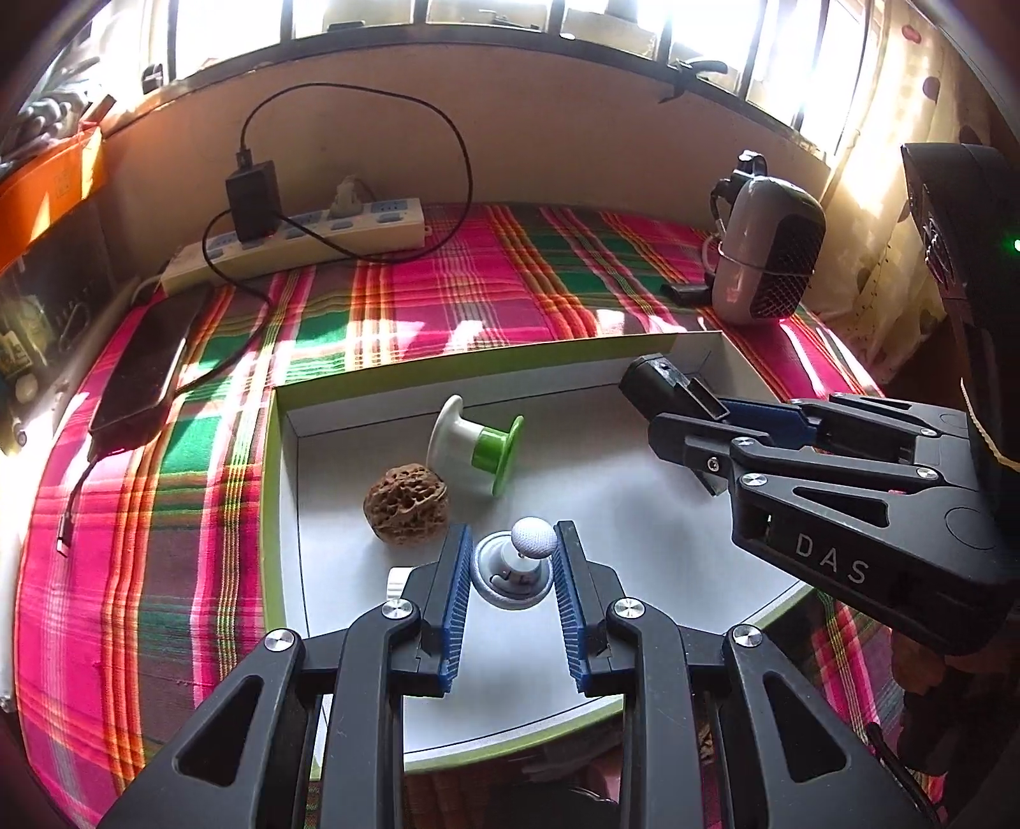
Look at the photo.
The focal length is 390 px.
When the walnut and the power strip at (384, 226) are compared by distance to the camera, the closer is the walnut.
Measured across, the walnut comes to 3.1 centimeters.
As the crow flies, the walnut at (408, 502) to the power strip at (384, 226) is 25.2 centimeters.
